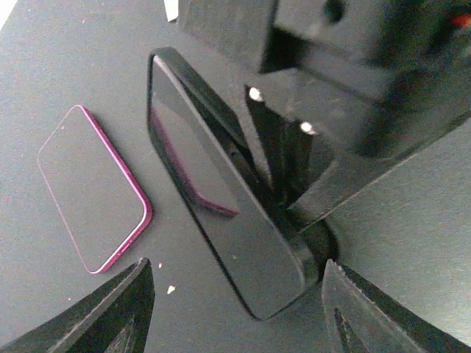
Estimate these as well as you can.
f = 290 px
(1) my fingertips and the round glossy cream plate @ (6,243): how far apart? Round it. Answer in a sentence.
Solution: I can't answer that: there isn't a round glossy cream plate in the photo.
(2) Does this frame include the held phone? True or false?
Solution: true
